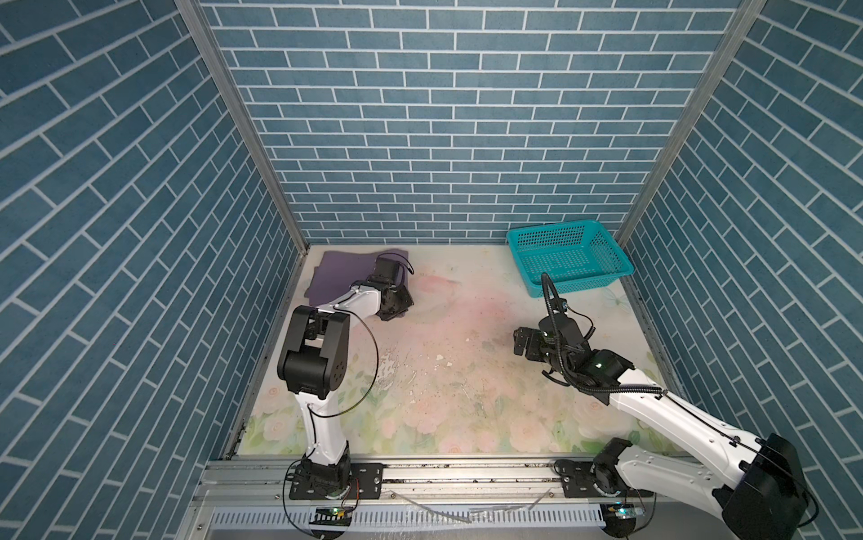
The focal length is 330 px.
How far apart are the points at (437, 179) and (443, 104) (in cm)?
23.1
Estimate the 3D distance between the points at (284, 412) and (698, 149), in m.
1.292
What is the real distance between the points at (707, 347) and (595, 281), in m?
0.327
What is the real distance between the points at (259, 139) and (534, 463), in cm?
112.5
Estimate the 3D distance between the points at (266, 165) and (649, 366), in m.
1.266
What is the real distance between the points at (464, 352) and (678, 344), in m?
0.620
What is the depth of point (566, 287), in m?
1.050
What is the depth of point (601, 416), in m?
0.854
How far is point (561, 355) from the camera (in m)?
0.603
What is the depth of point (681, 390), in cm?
94.6
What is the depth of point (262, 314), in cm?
100.4
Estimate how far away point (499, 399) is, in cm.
87.7
